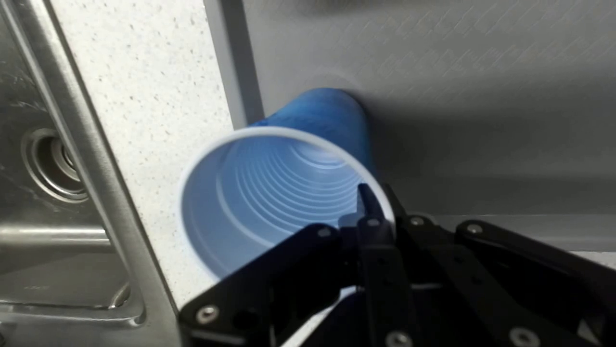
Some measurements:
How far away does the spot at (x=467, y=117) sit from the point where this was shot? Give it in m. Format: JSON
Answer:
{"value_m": 0.235}
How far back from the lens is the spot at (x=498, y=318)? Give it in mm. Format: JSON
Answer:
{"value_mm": 74}
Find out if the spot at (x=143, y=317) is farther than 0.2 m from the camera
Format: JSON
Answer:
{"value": true}
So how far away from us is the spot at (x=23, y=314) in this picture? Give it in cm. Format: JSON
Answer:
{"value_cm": 44.8}
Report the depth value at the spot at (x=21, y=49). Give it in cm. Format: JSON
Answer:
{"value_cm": 27.0}
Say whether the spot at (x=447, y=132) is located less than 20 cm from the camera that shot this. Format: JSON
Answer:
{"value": false}
